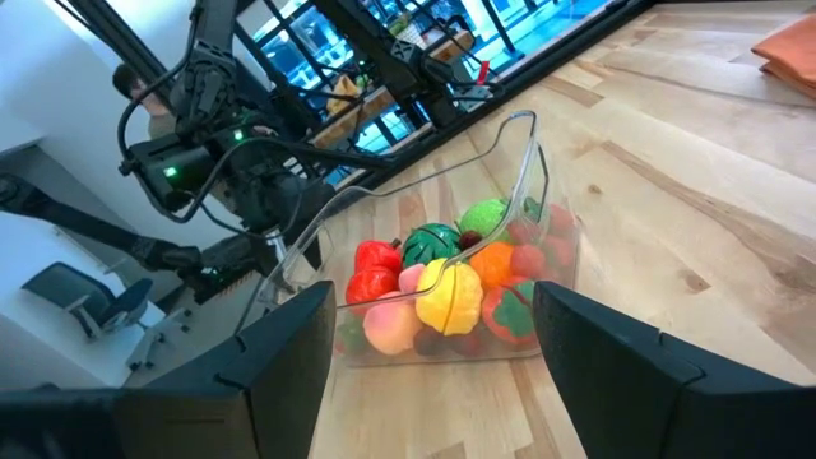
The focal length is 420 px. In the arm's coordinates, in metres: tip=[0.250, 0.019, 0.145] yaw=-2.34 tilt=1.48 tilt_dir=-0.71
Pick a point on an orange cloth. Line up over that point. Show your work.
Orange cloth: at (786, 49)
Going straight down, the gripper lands: below the picture
Gap right in the picture ≈ 0.268 m
Gap up in the picture ≈ 0.274 m
Picture right, in the arm's axes = (cos(yaw), sin(yaw)) = (cos(-2.34), sin(-2.34)) = (-0.696, -0.718)
Picture up, in the arm's axes = (-sin(yaw), cos(yaw)) = (0.718, -0.696)
Move = gap right × picture right + gap up × picture up = 0.268 × (-0.696, -0.718) + 0.274 × (0.718, -0.696) = (0.010, -0.383) m
New position = tip + move = (0.250, 0.019) + (0.010, -0.383) = (0.260, -0.364) m
Length of the move = √(0.010² + (-0.383)²) = 0.383 m
Lined up before the move (within 0.02 m)? 0.383 ≥ 0.02, so no
